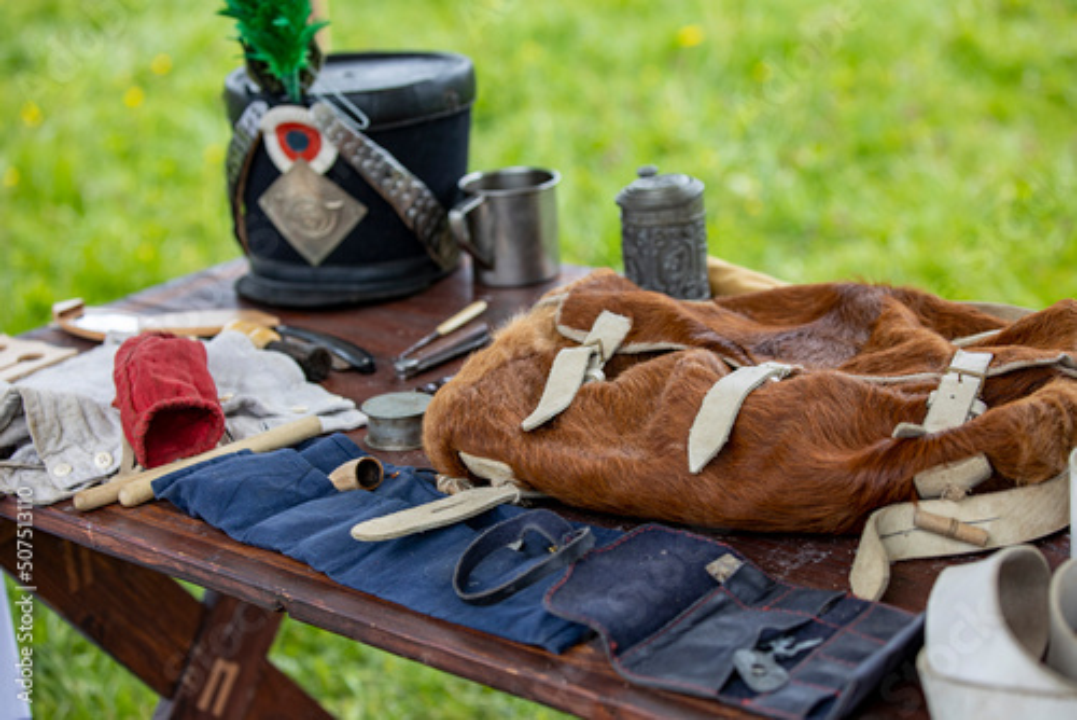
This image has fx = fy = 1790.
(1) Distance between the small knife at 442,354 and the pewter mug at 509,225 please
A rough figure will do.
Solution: around 0.2 metres
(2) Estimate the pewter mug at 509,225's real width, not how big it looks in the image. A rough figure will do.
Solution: around 0.1 metres
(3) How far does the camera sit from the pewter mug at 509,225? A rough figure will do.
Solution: around 1.5 metres
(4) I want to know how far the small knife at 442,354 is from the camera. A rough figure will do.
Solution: around 1.4 metres
